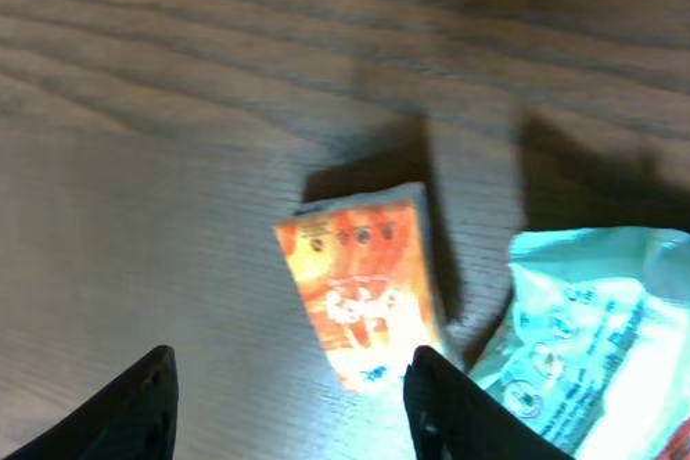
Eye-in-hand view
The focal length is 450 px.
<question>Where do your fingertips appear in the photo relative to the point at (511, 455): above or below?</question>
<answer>Above</answer>
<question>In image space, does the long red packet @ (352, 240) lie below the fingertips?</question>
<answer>No</answer>
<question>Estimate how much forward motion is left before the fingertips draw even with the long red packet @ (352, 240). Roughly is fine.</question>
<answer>0.06 m</answer>
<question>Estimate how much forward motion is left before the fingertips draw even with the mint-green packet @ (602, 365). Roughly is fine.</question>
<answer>0.03 m</answer>
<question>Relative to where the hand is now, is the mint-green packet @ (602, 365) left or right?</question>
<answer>Right</answer>
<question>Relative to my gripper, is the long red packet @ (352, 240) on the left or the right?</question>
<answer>Right</answer>
